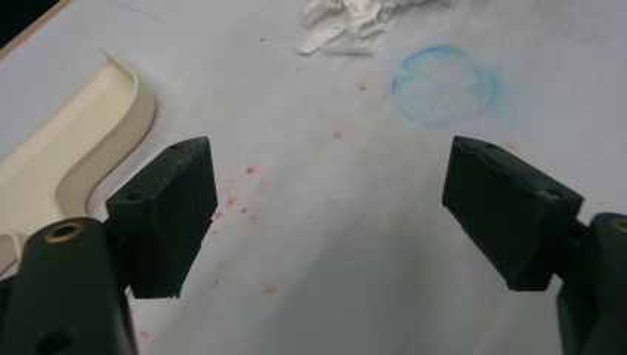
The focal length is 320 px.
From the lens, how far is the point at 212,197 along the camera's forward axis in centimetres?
10.6

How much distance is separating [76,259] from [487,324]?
11.2 cm

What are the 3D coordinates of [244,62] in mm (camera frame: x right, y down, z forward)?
(-43, -71, 199)

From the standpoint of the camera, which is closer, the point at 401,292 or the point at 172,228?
the point at 172,228

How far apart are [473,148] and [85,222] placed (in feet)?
0.32

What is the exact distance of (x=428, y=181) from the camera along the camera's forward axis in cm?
12.8

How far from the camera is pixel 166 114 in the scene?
19.7 cm

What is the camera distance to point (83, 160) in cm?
16.9

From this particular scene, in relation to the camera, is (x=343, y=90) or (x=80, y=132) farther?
(x=80, y=132)

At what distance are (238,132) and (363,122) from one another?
66 millimetres

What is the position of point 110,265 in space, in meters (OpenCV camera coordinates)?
(-0.039, 0.017, 0.061)

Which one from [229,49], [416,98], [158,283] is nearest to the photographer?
[158,283]

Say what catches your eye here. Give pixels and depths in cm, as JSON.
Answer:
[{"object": "scraps", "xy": [348, 22], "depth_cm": 18.2}, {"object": "dustpan", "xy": [65, 148], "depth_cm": 20.8}]

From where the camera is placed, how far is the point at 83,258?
0.06m

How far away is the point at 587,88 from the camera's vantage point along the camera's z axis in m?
0.13

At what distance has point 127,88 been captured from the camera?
0.22 meters

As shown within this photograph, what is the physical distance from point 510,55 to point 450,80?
29 millimetres

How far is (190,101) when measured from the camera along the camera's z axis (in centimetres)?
19.6
